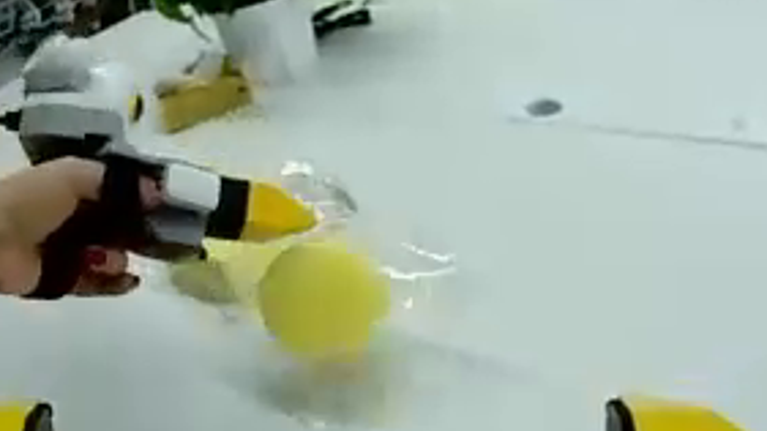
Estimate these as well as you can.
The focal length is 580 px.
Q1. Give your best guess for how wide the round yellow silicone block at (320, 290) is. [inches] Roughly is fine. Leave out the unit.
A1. 3

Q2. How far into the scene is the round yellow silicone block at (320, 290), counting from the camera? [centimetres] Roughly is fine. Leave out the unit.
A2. 33

